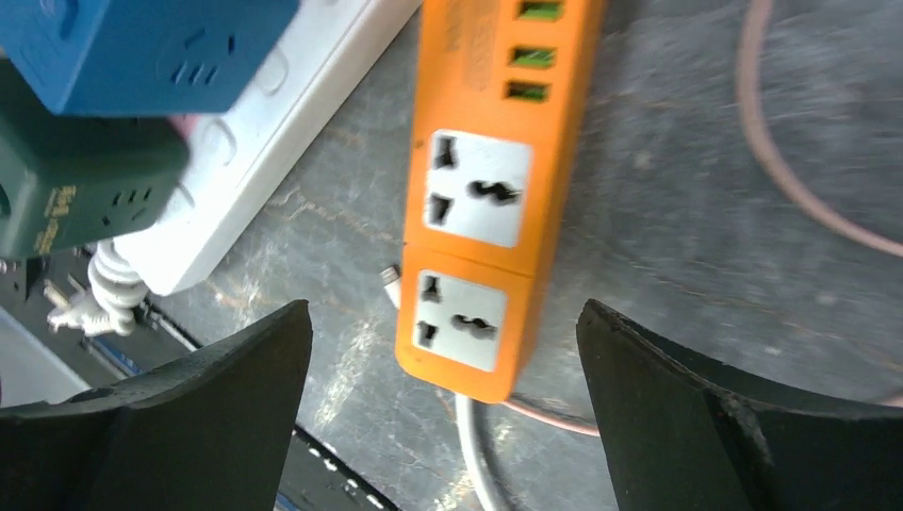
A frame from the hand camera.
Operator: In a left-to-right mirrored copy of this picture, which half holds the blue cube adapter: left or right?
Robot: Right.
Operator: Which side of the blue cube adapter do I nudge, right or left, so it ends up closer to the middle of the image?
Robot: Left.
Operator: Moving a pointer rightward across the image, is the orange power strip at (506, 48) reached after the white power strip at (249, 144)?
Robot: Yes.
Operator: If y coordinates were measured upward from the bottom edge of the photo, which of the orange power strip at (506, 48) or the white power strip at (249, 144) would have the smaller y?
Robot: The white power strip.
Operator: To stop the white power strip at (249, 144) from being pushed sideways into the orange power strip at (506, 48), which side of the white power strip at (249, 144) should a stopper go on, right or left, as the camera sees it?
Robot: Right.
